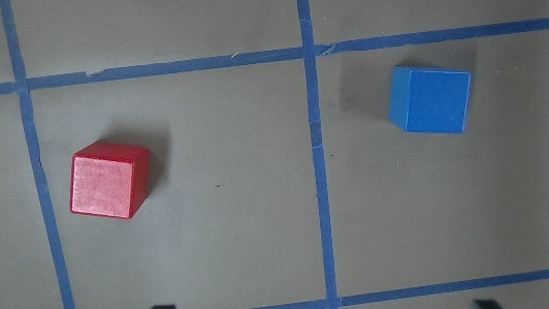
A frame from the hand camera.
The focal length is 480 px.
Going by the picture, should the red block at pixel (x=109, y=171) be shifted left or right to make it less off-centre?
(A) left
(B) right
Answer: B
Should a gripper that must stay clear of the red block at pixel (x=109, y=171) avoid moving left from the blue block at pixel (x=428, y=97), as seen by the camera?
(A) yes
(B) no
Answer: A
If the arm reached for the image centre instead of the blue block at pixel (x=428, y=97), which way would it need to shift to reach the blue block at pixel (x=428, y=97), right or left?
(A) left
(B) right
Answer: B
